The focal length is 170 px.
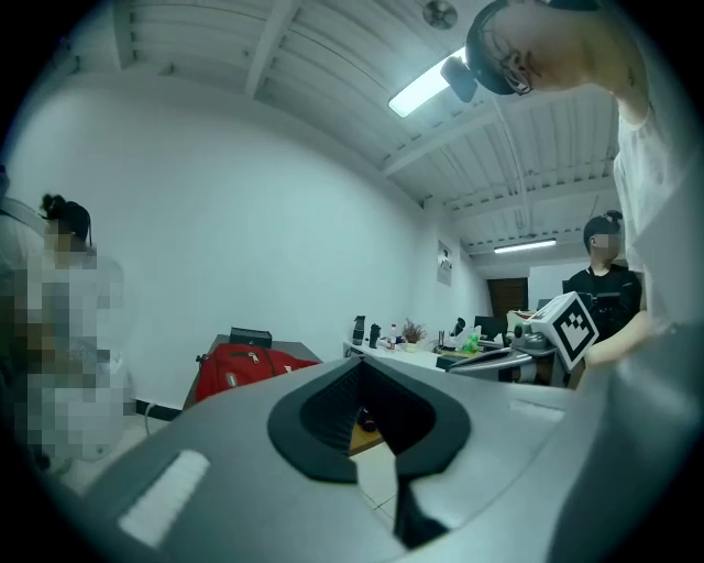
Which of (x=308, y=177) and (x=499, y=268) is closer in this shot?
(x=308, y=177)

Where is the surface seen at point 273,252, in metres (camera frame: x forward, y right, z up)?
(1.123, -0.589, 0.207)

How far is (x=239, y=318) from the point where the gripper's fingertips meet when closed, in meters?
1.165

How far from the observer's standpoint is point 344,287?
1.486 m

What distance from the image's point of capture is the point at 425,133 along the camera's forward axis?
1.358 meters

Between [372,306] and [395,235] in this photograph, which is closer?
[372,306]

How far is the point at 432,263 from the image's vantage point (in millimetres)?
2130

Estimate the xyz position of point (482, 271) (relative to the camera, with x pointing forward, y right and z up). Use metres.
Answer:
(4.070, 3.637, 0.280)

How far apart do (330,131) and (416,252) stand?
1.856 metres

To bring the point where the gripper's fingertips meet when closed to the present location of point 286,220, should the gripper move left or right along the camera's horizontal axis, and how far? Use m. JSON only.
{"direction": "left", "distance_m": 0.534}

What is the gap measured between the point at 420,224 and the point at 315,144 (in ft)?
5.927

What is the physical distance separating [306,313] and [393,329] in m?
0.694

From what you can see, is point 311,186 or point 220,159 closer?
point 220,159

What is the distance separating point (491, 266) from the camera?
3.680m

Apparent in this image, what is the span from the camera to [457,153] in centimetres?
151.6

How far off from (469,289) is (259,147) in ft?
15.207

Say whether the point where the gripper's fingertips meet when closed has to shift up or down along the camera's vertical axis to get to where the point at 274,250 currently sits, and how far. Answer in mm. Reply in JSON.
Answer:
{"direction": "up", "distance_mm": 277}

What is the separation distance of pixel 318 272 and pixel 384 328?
96.5 centimetres

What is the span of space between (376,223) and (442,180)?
4.354 ft

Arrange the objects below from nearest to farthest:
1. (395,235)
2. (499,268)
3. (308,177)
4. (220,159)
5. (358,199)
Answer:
1. (220,159)
2. (308,177)
3. (358,199)
4. (395,235)
5. (499,268)

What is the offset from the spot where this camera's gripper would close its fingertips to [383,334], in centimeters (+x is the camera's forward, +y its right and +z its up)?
(164.6, 30.3, -53.9)

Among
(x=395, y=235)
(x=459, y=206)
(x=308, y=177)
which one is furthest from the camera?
(x=459, y=206)

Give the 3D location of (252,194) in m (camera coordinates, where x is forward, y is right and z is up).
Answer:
(1.027, -0.751, 0.639)

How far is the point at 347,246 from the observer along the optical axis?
152.1 centimetres

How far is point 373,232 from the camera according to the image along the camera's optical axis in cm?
173.8

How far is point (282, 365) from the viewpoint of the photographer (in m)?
0.474

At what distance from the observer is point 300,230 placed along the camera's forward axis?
1.256 metres
